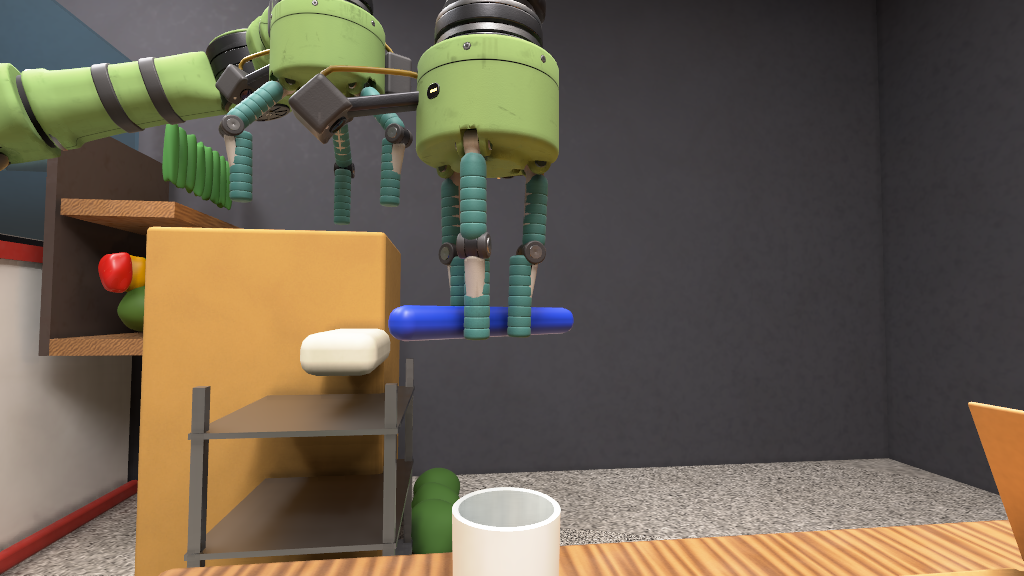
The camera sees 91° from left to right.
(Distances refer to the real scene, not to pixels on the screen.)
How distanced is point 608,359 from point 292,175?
2.352 meters

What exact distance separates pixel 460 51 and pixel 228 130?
0.183m

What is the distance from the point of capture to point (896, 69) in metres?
3.572

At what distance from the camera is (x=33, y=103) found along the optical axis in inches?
20.09

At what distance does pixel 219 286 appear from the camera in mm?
1834

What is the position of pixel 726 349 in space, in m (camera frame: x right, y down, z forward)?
(1.485, 0.426, 3.474)

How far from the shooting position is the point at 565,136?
3.386m

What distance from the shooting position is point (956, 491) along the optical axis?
2.943m

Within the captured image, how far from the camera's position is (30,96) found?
509 millimetres

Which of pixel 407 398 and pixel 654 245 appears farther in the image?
pixel 654 245

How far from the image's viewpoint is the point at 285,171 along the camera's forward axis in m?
3.137

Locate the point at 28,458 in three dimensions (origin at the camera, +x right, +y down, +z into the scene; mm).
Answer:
(-2094, 739, 2173)

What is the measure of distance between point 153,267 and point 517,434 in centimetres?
221.8

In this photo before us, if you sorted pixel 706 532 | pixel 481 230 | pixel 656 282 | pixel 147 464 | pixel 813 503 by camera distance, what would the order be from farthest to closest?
pixel 656 282
pixel 813 503
pixel 706 532
pixel 147 464
pixel 481 230

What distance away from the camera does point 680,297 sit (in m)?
3.445

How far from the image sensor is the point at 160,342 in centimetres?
180.0

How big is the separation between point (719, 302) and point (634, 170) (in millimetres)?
1088

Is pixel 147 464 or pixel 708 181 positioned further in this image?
pixel 708 181

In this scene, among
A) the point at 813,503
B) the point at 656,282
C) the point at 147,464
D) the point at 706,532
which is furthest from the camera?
the point at 656,282

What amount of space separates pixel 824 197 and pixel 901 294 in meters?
0.850

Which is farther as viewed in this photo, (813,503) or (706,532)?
(813,503)

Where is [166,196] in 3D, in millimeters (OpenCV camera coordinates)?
(-2058, -545, 2988)

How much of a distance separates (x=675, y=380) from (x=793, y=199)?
5.122ft
